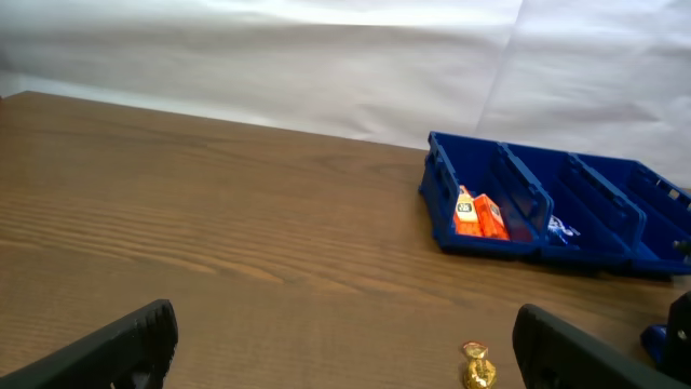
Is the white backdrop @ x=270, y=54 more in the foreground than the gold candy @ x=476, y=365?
no

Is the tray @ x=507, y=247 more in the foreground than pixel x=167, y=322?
no

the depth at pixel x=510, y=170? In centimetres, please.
42.1 cm

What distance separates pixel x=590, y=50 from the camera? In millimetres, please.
507 mm

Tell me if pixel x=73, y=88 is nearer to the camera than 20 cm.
no

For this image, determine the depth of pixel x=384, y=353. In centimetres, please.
27.3 cm

